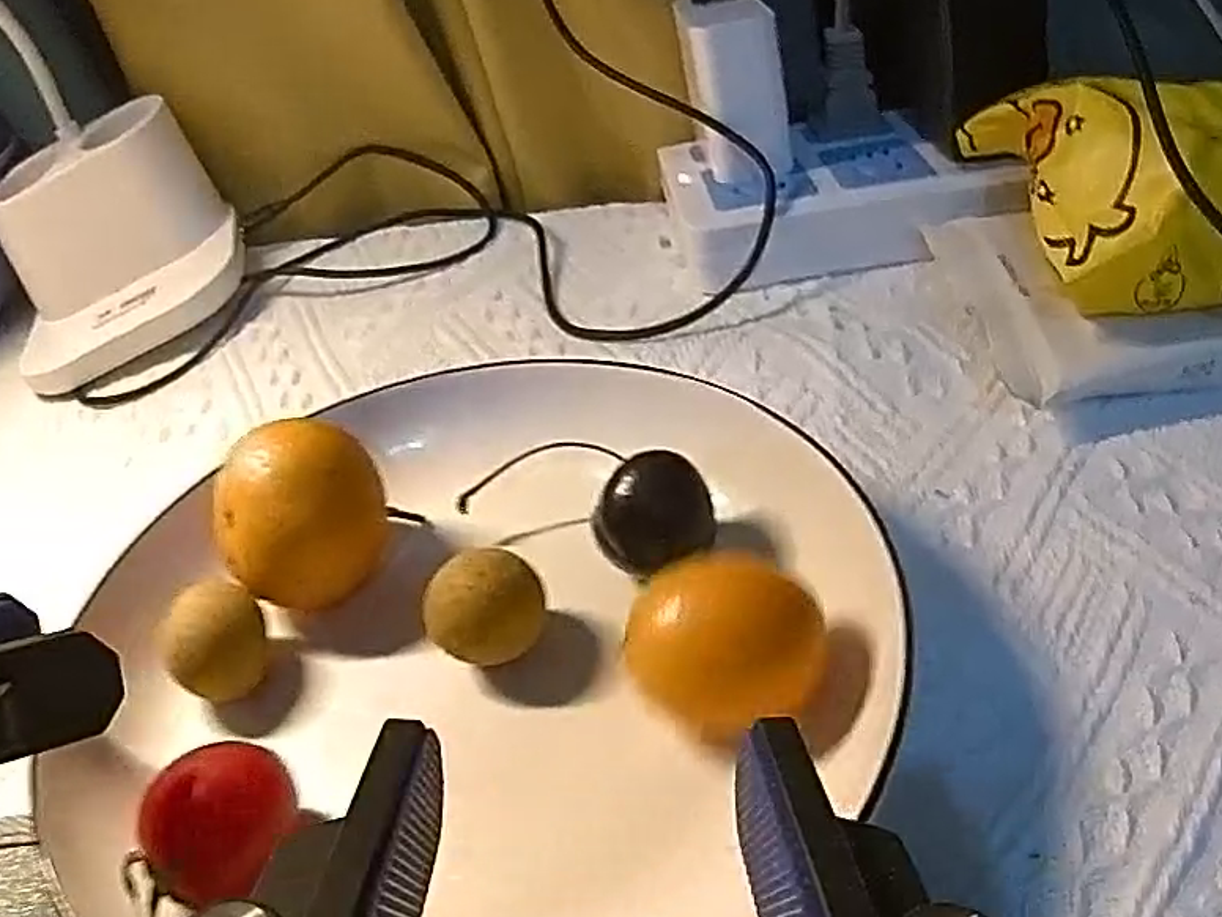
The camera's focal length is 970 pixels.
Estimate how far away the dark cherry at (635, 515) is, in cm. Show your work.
Real span ≈ 2.6 cm
Edges: (594, 534), (705, 485)
Span in the image = √((705 - 594)² + (534 - 485)²) = 121 px
Depth = focal length · real span / span in the image = 970 · 2.6 / 121 = 20.8 cm
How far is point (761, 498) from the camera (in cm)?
21.0
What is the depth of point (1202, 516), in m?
0.202
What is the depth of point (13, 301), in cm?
41.3
